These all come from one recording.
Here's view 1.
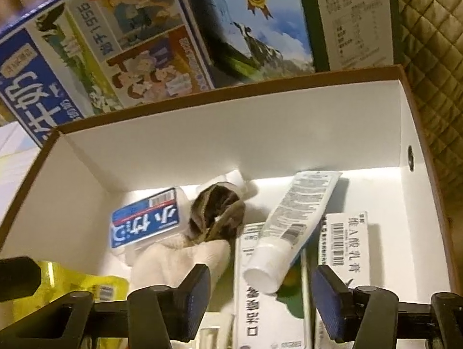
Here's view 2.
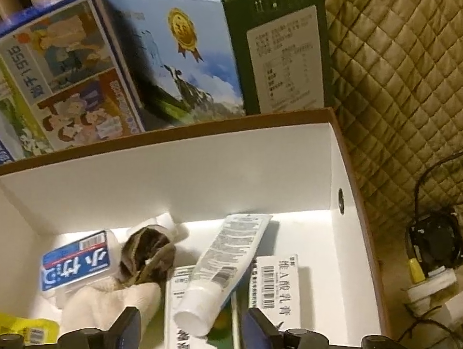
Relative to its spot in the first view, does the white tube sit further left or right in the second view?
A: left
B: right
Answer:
A
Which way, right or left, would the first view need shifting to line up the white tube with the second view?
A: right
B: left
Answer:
B
